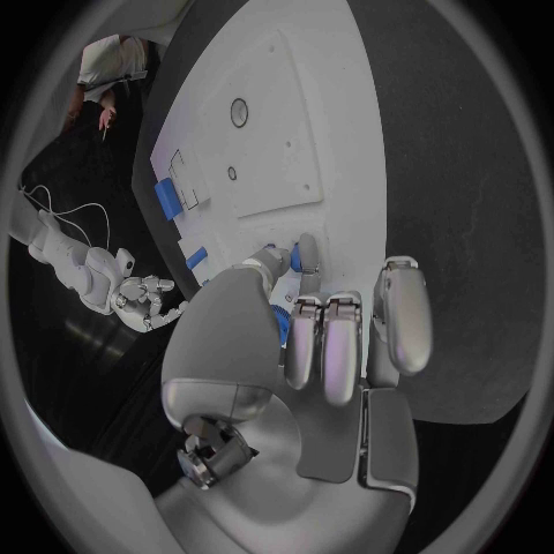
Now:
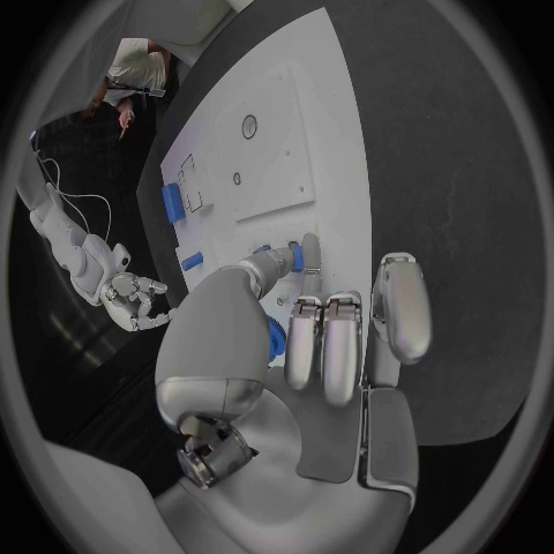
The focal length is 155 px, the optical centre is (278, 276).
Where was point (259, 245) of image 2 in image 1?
[263, 243]
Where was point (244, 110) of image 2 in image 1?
[231, 93]
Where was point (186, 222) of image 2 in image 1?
[185, 215]
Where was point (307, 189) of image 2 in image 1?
[313, 187]
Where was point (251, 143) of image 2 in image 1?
[243, 133]
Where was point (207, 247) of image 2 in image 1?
[209, 242]
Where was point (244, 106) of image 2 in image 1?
[230, 89]
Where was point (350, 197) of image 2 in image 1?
[363, 196]
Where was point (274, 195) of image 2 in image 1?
[275, 193]
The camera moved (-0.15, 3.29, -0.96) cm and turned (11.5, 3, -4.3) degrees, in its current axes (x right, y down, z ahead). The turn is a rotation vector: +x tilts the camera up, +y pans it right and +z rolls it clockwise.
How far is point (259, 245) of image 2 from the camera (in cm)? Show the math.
Same point in image 1: (263, 243)
Lens distortion: too large to triangulate
Depth: about 17.9 cm
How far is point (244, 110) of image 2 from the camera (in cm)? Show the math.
Same point in image 1: (231, 93)
Lens distortion: too large to triangulate
Depth: about 12.9 cm
